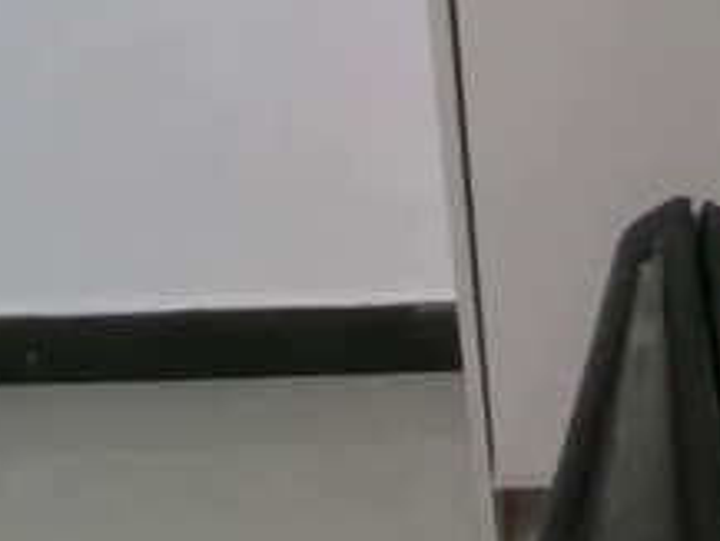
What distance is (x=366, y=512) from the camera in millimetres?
690

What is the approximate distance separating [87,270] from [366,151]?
0.205 meters

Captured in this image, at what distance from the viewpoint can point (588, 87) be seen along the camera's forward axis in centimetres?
41.6

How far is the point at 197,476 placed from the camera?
732 mm

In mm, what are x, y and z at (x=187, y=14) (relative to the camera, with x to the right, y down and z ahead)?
(-95, -148, 660)

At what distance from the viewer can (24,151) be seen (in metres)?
0.720

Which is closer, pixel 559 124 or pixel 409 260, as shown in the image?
pixel 559 124

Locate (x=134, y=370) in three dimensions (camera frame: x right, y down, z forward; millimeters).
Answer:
(-148, 67, 784)

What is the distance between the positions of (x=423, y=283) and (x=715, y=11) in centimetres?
37.0

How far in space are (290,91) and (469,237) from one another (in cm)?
25.1

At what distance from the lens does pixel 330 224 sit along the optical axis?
0.721 meters

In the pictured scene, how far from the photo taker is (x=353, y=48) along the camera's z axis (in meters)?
0.657

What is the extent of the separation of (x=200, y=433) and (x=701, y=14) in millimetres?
476

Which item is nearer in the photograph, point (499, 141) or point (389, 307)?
point (499, 141)

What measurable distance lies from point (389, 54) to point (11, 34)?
0.708ft

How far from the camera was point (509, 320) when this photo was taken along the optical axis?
48.3 cm

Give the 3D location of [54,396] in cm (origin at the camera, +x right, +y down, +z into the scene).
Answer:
(-20.3, 8.6, 80.1)

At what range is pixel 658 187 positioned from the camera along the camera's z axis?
1.438 feet

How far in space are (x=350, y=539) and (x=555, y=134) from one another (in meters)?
0.342

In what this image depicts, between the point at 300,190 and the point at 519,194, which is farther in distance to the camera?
the point at 300,190

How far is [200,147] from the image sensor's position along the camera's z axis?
0.704 metres
